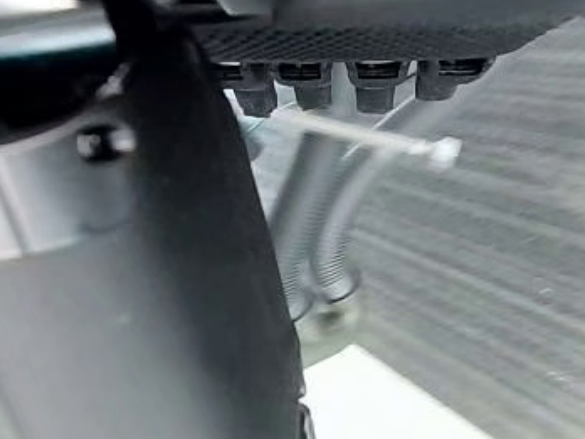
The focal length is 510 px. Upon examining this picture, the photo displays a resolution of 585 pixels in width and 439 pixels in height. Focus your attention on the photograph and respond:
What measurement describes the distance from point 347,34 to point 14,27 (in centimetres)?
4.8

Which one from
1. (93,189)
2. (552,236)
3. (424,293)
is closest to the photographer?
(93,189)

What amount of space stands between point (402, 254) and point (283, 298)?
0.872 metres

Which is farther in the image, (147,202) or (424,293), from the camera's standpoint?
(424,293)

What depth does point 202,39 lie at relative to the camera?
0.079 metres

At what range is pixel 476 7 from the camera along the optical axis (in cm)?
6.5

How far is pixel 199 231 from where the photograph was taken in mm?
62

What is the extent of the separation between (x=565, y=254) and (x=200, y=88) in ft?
2.402

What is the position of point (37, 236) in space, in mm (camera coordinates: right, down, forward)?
(-25, 2, 53)

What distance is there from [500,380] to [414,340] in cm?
17.7

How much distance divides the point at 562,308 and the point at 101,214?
77.4 centimetres

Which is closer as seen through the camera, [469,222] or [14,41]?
[14,41]

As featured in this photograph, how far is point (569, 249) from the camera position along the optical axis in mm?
675

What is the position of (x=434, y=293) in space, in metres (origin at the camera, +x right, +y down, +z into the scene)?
(0.248, 0.132, 0.884)

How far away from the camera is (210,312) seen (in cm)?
6.3

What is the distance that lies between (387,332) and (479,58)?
37.42 inches

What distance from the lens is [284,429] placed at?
0.238 feet

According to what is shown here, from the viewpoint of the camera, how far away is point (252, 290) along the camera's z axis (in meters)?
0.069

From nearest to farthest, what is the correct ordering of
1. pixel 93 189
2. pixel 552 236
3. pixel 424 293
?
1. pixel 93 189
2. pixel 552 236
3. pixel 424 293

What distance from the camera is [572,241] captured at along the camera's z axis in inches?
26.37

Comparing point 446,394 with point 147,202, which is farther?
point 446,394

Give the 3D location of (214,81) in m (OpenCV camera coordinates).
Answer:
(-0.011, -0.018, 0.069)

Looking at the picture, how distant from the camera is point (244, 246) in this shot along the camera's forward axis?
68mm
